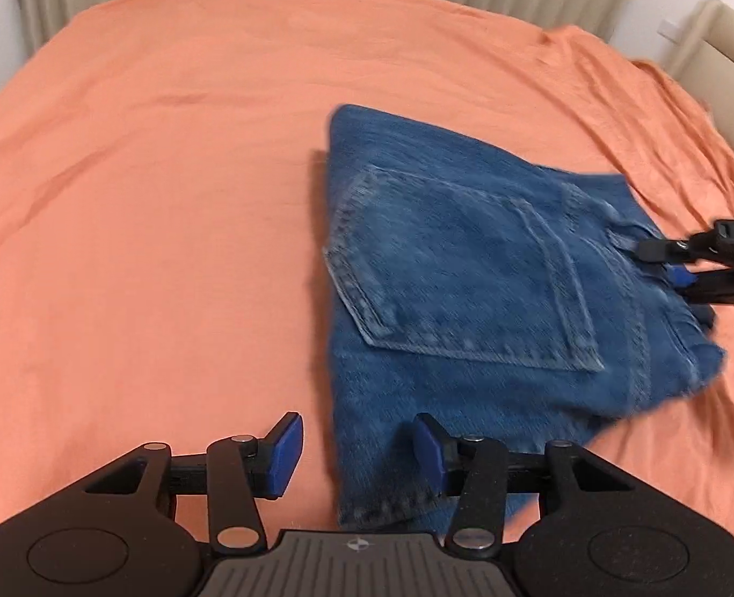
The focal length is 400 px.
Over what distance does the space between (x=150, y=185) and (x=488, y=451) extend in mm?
254

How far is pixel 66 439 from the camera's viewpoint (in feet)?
0.464

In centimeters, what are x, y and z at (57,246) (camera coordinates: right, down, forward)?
(-19.2, -3.7, 19.6)

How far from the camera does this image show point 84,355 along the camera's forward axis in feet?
0.546

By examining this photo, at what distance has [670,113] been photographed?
0.608 meters

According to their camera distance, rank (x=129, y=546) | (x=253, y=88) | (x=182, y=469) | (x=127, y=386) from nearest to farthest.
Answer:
(x=129, y=546)
(x=182, y=469)
(x=127, y=386)
(x=253, y=88)

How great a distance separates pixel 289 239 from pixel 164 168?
0.112 m

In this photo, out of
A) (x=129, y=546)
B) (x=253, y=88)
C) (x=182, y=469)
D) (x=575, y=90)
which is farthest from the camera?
(x=575, y=90)

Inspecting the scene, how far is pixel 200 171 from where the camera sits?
0.251m

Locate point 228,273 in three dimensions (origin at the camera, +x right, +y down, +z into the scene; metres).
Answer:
(-0.075, -0.014, 0.211)

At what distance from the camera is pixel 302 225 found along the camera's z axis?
243mm

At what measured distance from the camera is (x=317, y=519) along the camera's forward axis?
0.496 feet

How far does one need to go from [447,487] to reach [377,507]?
5.1 centimetres

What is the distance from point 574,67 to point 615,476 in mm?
826

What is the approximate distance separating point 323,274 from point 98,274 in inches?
5.17

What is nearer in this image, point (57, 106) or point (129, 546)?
point (129, 546)

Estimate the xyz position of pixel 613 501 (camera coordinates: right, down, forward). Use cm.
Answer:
(4.9, 3.8, 6.0)

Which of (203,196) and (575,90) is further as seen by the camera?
(575,90)

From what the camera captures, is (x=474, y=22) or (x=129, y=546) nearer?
(x=129, y=546)

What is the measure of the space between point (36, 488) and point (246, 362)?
12.6 centimetres

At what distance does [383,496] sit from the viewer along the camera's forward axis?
13.7 centimetres

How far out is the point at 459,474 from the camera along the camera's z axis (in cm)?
9.4

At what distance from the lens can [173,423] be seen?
0.528ft
